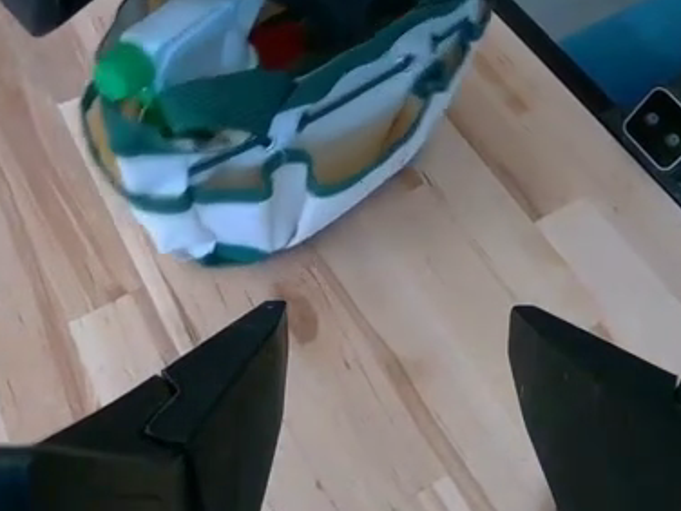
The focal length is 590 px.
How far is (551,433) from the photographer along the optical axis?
0.292 ft

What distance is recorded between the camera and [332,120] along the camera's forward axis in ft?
0.804

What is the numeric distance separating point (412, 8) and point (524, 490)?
236 mm

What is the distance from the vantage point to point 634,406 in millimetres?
67

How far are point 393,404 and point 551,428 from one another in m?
0.228

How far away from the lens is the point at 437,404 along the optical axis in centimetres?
31.2

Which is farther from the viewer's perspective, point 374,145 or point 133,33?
point 374,145

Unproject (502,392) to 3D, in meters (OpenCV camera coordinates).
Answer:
(0.087, 0.074, 0.317)

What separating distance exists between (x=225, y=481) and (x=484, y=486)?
254 mm

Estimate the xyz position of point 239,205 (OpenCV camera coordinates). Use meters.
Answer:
(-0.044, -0.022, 0.259)

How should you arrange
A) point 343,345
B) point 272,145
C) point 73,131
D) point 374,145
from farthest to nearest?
point 73,131 → point 343,345 → point 374,145 → point 272,145

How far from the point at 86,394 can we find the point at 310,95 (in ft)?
0.637

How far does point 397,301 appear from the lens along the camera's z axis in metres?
0.336

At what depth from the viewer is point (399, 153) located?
307 mm

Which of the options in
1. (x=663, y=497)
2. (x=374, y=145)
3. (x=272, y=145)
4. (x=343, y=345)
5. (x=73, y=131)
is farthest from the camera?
(x=73, y=131)

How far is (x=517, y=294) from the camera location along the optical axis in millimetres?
343

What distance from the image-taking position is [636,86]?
712 mm

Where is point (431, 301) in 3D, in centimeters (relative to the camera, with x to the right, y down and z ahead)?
(5.2, 2.6, 33.8)

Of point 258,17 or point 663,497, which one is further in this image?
point 258,17

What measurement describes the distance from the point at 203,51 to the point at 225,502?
172mm

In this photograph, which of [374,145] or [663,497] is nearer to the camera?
[663,497]

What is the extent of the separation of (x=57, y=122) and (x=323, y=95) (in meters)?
0.230

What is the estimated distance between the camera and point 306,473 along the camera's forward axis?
29.3 cm
